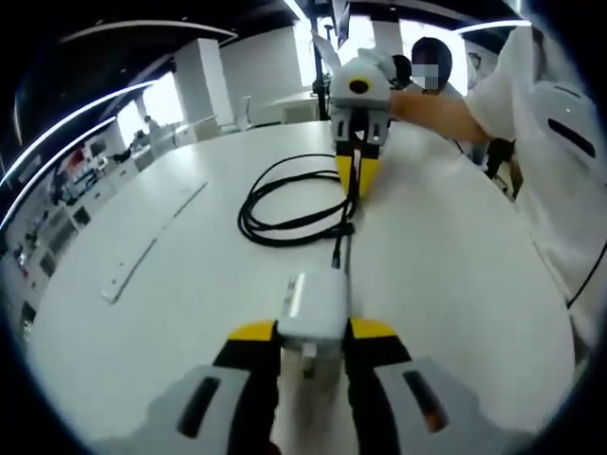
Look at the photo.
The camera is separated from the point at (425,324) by 12.0 centimeters.
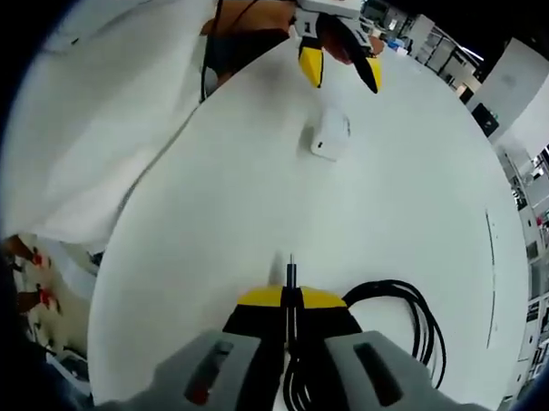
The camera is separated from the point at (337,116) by 18.3 centimeters.
